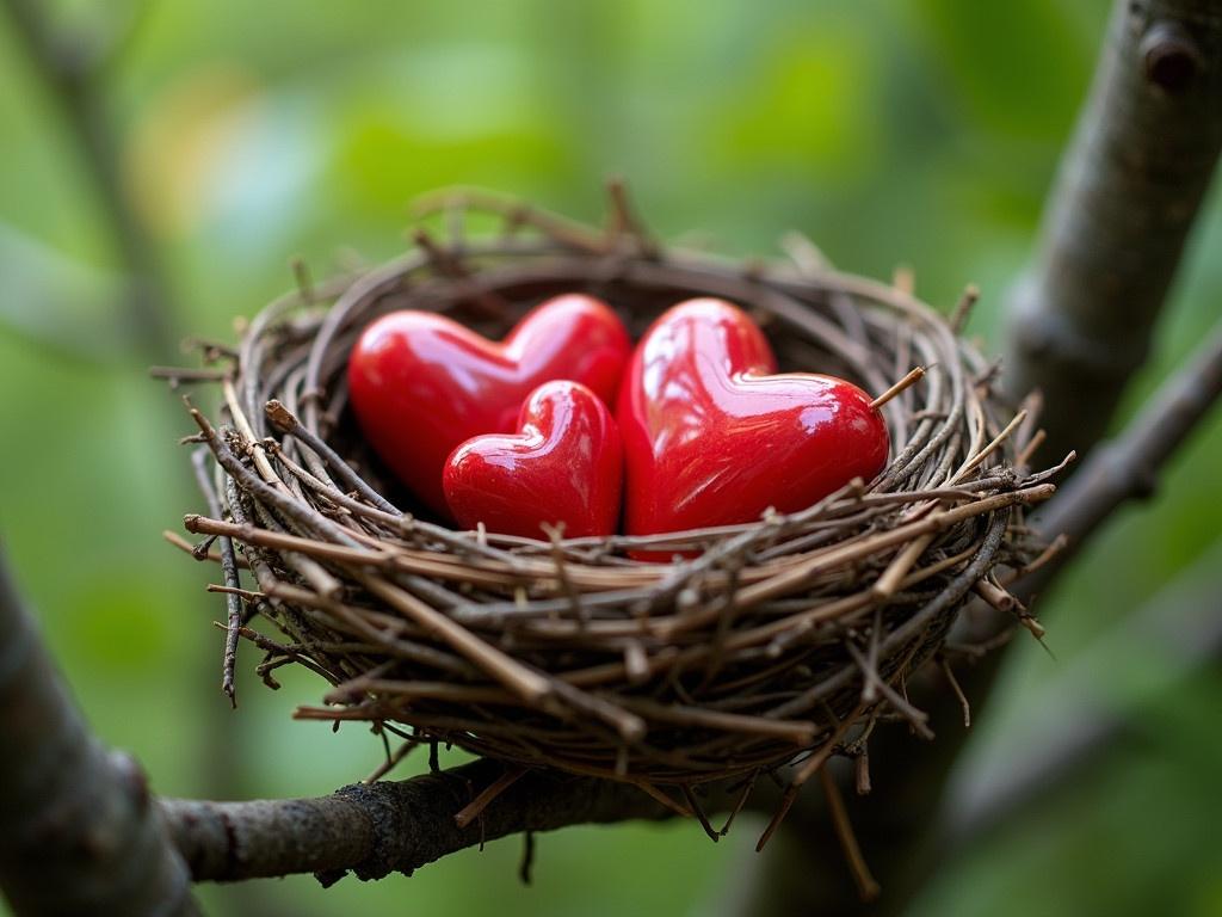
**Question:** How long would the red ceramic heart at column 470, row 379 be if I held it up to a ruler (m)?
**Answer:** 0.045 m

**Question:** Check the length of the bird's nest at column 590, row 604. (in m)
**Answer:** 0.111 m

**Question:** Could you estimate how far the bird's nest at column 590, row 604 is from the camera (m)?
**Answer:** 0.228 m

